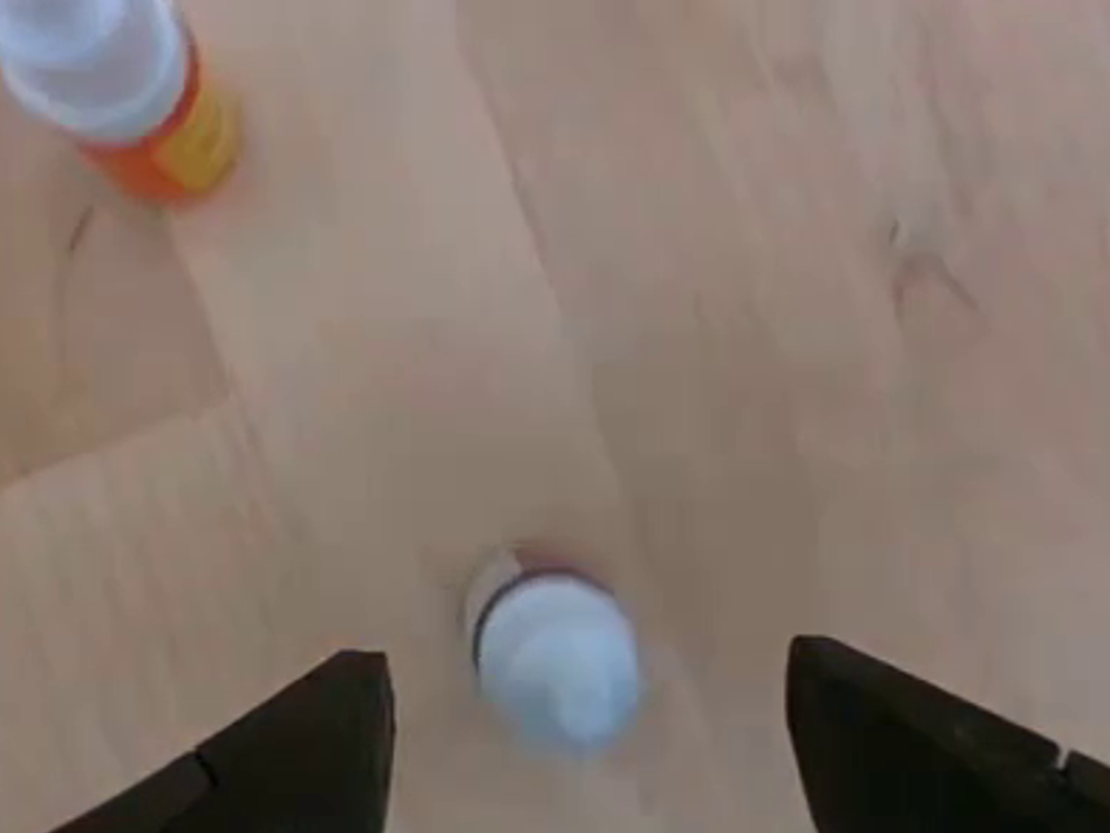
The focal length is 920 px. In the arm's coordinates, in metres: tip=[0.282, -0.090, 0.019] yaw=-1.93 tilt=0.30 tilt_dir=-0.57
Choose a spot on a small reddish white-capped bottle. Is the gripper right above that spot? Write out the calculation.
Small reddish white-capped bottle: at (553, 658)
Spot straight below the gripper: (594, 669)
Offset right in the picture ≈ -0.006 m
Offset up in the picture ≈ 0.004 m
Picture right, in the arm's axes = (cos(yaw), sin(yaw)) = (cos(-1.93), sin(-1.93)) = (-0.352, -0.936)
Picture up, in the arm's axes = (-sin(yaw), cos(yaw)) = (0.936, -0.352)
Move = offset right * picture right + offset up * picture up = -0.006 * (-0.352, -0.936) + 0.004 * (0.936, -0.352) = (0.006, 0.004) m
Target = tip + move = (0.282, -0.090) + (0.006, 0.004) = (0.288, -0.086) m
Distance to move = sqrt(0.006^2 + 0.004^2) = 0.007 m
Lined up (within 0.02 m)? 0.007 < 0.02, so yes
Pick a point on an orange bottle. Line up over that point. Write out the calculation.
Orange bottle: at (109, 94)
Spot straight below the gripper: (594, 669)
Offset right in the picture ≈ -0.050 m
Offset up in the picture ≈ 0.060 m
Picture right, in the arm's axes = (cos(yaw), sin(yaw)) = (cos(-1.93), sin(-1.93)) = (-0.352, -0.936)
Picture up, in the arm's axes = (-sin(yaw), cos(yaw)) = (0.936, -0.352)
Move = offset right * picture right + offset up * picture up = -0.050 * (-0.352, -0.936) + 0.060 * (0.936, -0.352) = (0.074, 0.026) m
Target = tip + move = (0.282, -0.090) + (0.074, 0.026) = (0.356, -0.064) m
Distance to move = sqrt(0.074^2 + 0.026^2) = 0.078 m
Already lined up (within 0.02 m)? 0.078 >= 0.02, so no
